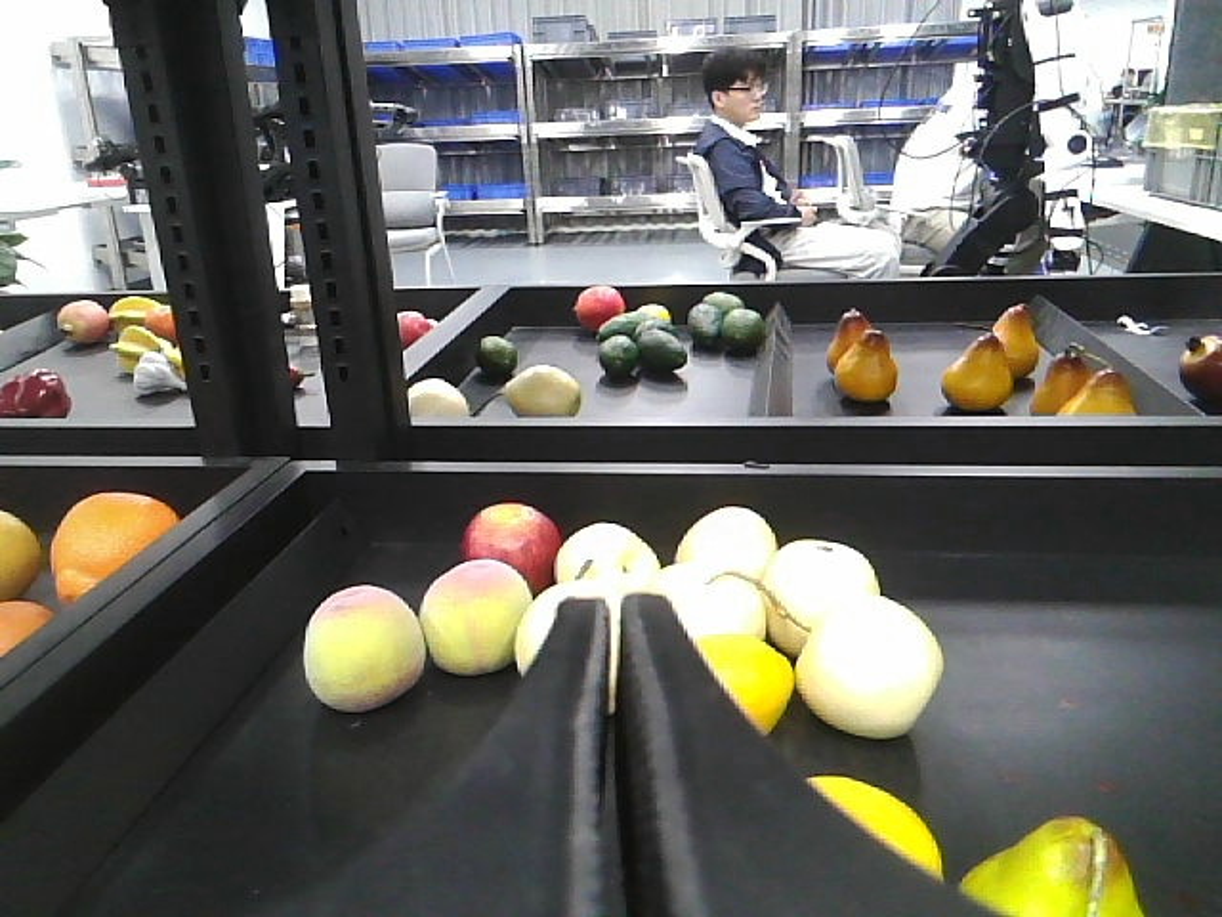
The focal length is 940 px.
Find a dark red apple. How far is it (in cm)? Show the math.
Pixel: (1203, 352)
Opposite edges: (1200, 337), (1200, 398)
Size in the image = 398 − 337 = 61 px
True size ≈ 7.0 cm
Depth = focal length × true size ÷ size in the image = 940 × 7.0 ÷ 61 = 107.9 cm
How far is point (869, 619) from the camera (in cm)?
55.1
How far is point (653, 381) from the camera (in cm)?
127.5
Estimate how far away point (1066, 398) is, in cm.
97.6
